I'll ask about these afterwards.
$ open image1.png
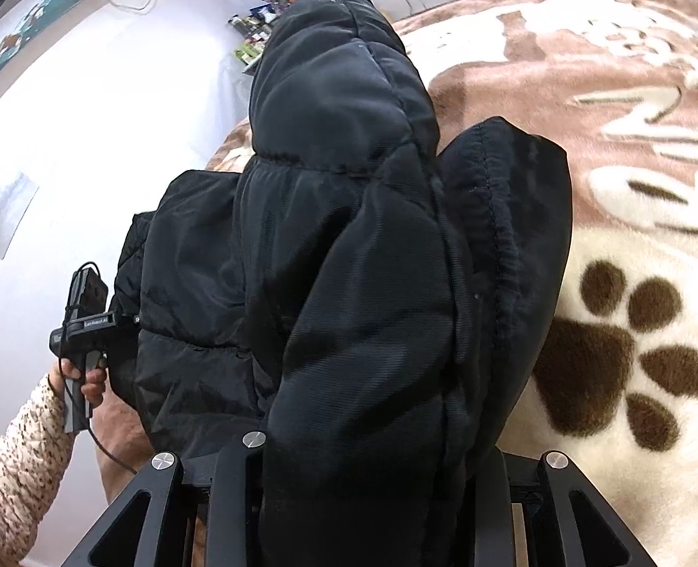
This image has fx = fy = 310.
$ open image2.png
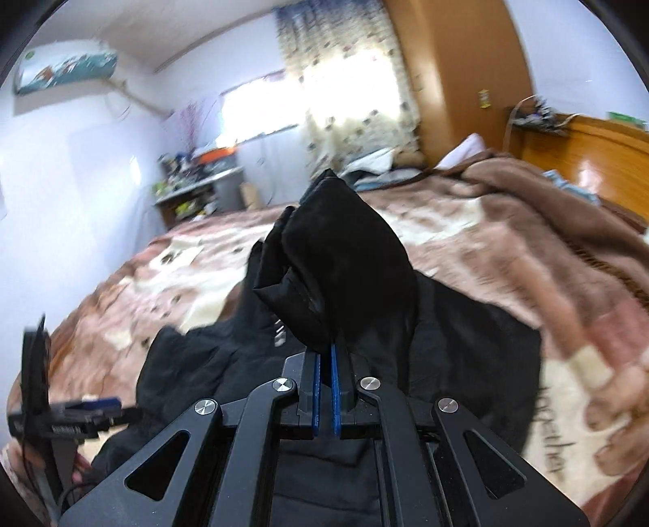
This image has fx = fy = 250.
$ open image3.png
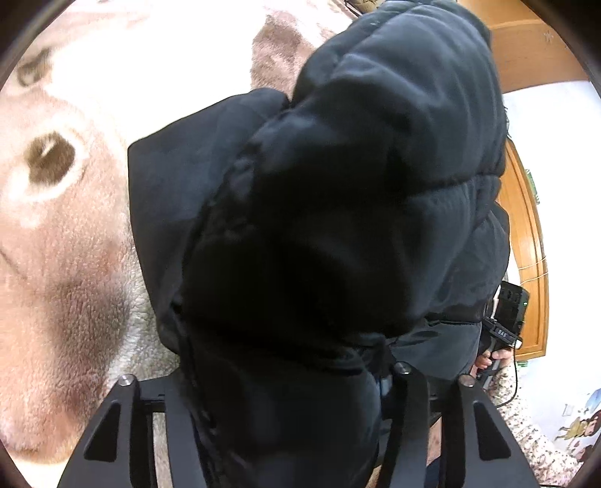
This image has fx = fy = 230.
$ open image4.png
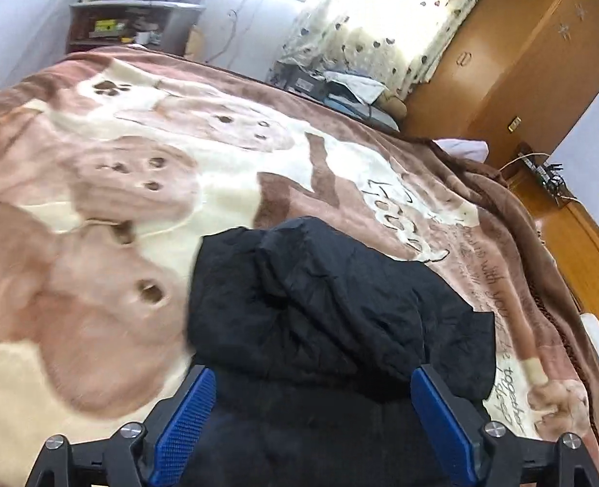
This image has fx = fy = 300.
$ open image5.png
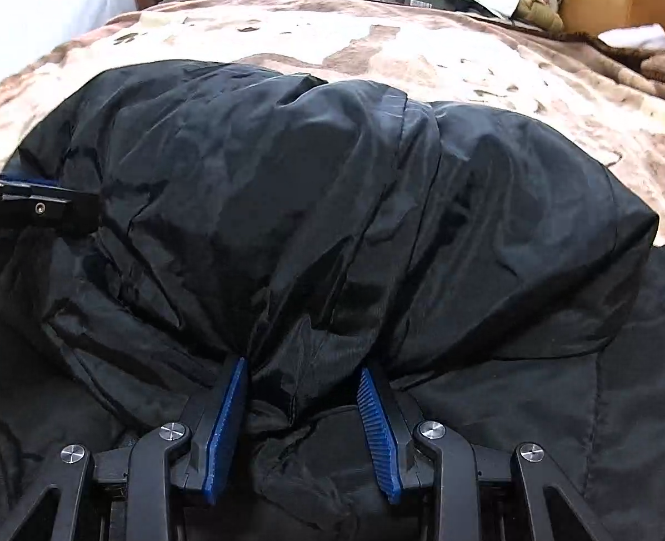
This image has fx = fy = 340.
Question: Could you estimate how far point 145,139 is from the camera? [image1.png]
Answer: ~1.221 metres

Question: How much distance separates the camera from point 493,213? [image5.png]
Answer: ~0.118 metres

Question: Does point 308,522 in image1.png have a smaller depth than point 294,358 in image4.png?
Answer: yes

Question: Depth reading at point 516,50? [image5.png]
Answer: ~0.512 metres

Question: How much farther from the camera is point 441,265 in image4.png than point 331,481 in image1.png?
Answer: 0.593 metres

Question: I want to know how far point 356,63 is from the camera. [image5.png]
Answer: ~0.373 metres

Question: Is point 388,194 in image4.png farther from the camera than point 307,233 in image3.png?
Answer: yes

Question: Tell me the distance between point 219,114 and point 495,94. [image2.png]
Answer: ~2.002 metres

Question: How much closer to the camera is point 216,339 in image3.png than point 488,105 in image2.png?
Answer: 0.689 metres

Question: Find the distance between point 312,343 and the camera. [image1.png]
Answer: ~0.063 metres

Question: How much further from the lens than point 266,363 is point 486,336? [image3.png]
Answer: ~0.237 metres

